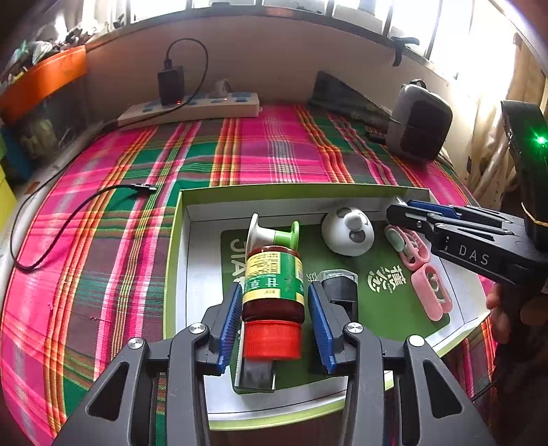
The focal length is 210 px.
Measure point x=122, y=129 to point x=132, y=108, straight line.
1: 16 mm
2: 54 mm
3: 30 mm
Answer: 2
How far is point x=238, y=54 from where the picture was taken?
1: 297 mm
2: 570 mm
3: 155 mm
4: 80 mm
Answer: 1
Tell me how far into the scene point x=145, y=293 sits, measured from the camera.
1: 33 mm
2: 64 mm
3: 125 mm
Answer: 3
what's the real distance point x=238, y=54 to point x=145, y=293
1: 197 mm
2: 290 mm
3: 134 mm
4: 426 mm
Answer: 4
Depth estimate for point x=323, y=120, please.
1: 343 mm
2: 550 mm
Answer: 1
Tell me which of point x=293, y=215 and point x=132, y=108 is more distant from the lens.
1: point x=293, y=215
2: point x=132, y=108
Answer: 2
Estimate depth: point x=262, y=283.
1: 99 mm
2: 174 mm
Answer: 1
